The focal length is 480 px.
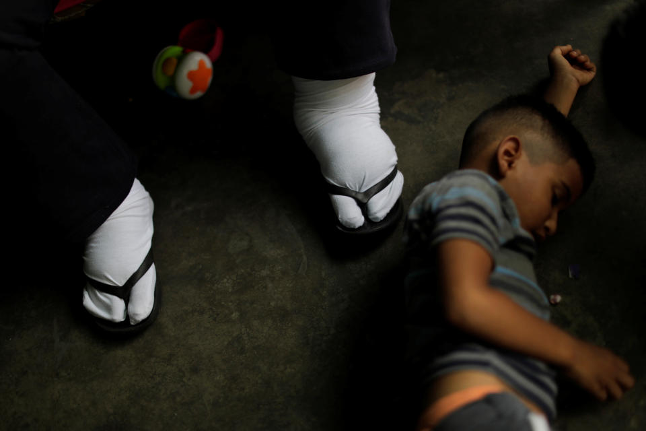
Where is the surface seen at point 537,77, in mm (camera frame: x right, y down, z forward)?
(496, -320, 1116)

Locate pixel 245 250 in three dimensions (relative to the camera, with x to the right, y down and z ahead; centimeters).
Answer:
(-17, 8, 105)

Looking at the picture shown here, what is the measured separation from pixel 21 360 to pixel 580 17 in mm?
1471

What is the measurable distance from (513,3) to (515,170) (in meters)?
0.66

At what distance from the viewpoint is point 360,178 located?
0.95 m

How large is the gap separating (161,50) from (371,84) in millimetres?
593

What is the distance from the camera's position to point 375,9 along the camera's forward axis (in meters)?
0.85

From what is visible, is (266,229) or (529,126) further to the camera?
(266,229)

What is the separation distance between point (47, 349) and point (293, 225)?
57 centimetres

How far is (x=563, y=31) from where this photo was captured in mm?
1152

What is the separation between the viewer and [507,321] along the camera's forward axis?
656mm

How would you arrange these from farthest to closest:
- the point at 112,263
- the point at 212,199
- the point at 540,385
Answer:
1. the point at 212,199
2. the point at 112,263
3. the point at 540,385

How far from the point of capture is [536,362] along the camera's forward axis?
2.30 ft

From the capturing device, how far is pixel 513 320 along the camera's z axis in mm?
661

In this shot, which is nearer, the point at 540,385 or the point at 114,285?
the point at 540,385

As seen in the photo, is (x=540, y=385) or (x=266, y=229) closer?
(x=540, y=385)

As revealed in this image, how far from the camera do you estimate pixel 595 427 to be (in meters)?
0.82

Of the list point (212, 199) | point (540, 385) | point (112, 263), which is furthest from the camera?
point (212, 199)

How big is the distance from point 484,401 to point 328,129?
577 millimetres

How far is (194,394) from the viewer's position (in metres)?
0.94

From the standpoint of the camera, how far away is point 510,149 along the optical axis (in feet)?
2.49

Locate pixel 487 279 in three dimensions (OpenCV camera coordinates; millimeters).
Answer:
(230, 89, 674)

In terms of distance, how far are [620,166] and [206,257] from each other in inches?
35.5
